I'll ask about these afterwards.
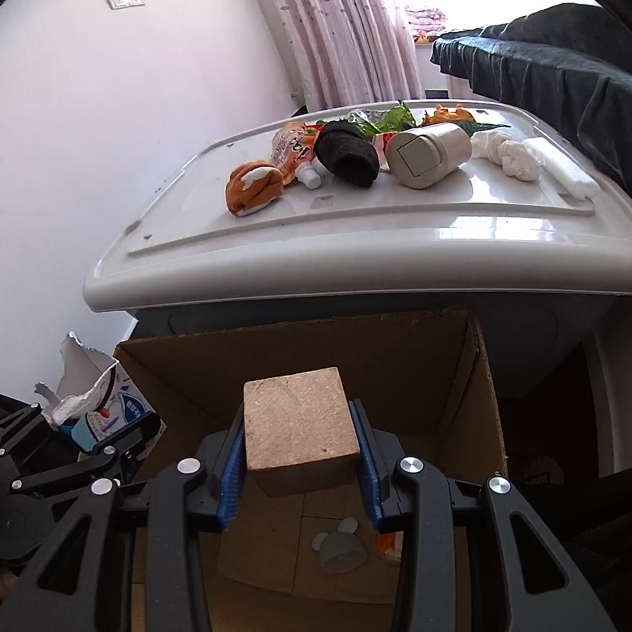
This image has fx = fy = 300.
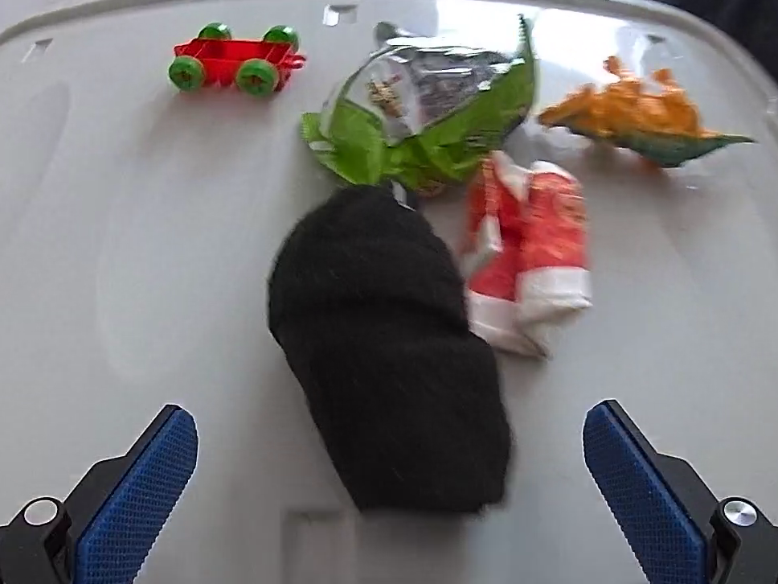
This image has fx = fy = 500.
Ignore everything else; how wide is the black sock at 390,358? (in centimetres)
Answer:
4.2 centimetres
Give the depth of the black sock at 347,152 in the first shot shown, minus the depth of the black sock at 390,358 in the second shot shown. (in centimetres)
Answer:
10.1 centimetres
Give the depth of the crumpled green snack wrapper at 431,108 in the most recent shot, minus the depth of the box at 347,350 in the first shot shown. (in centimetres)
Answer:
-7.0 centimetres
